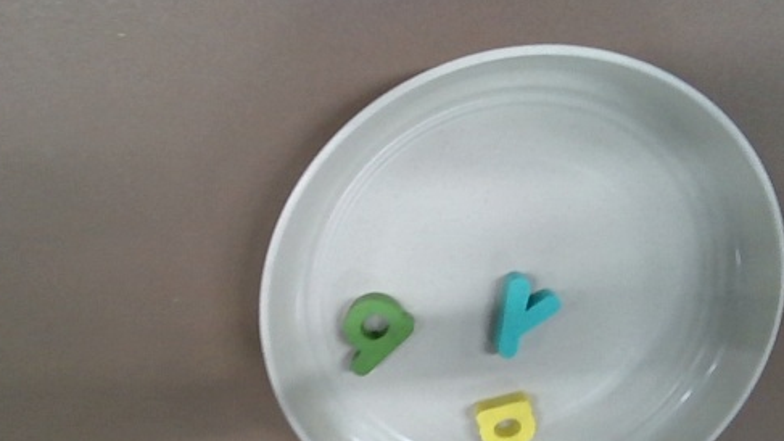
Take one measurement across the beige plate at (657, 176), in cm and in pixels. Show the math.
True size: about 19.5 cm
Edge pixels: (266, 363), (781, 214)
Size in pixels = sqrt((781 - 266)^2 + (363 - 214)^2) = 536 px
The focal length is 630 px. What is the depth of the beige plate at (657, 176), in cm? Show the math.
Distance from the camera = focal length * true size / size in pixels = 630 * 19.5 / 536 = 22.9 cm
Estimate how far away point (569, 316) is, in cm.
25.6
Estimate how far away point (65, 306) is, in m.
0.24
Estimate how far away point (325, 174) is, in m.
0.21
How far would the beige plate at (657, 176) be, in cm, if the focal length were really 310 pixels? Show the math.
Distance from the camera = focal length * true size / size in pixels = 310 * 19.5 / 536 = 11.3 cm
